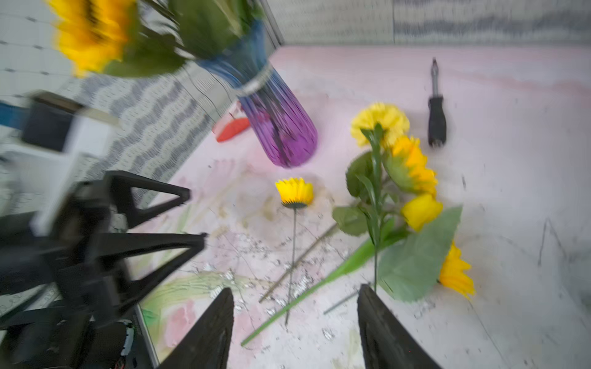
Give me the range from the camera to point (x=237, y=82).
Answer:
26.7 cm
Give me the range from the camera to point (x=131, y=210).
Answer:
24.0 cm
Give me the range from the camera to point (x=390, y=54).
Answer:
44.2 cm
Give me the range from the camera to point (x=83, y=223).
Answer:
17.2 cm
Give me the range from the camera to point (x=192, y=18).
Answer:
19.6 cm
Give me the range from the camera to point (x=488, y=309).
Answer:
20.6 cm
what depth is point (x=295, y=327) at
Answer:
26.8 cm
